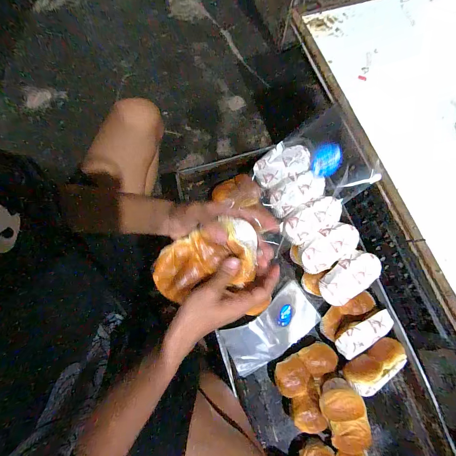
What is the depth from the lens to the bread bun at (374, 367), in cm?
51.9
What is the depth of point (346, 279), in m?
0.54
